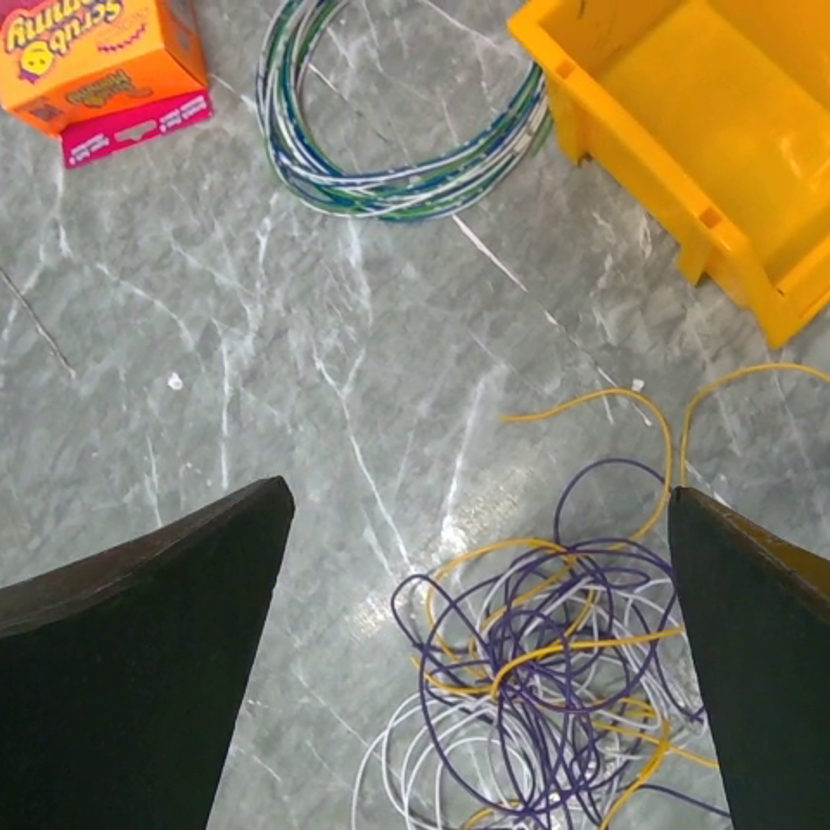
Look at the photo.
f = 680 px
Sliding the yellow bin at (787, 134) straight sideways out of the frame, which way is the shorter trip, left or right?

right

Where, left or right, would the orange Scrub Mommy box at (73, 61) be in a left-right mirrored copy of the picture?

right

